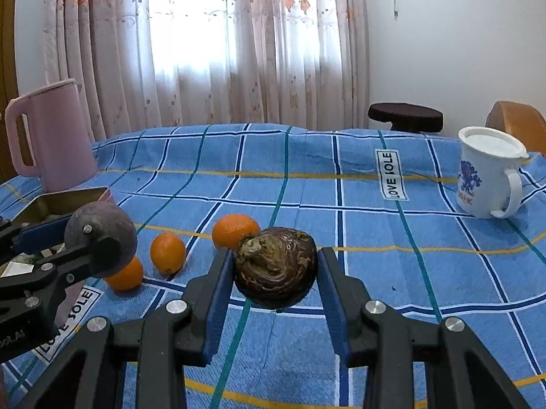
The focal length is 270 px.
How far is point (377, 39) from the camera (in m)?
2.142
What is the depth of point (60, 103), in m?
0.393
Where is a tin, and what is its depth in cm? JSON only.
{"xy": [65, 199], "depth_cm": 31.6}
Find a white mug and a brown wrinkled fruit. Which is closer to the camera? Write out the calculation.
White mug: at (487, 178), depth: about 24.9 cm
Brown wrinkled fruit: at (275, 267), depth: about 10.9 cm
Depths: 10.9 < 24.9
Answer: brown wrinkled fruit
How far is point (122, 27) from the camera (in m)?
0.910
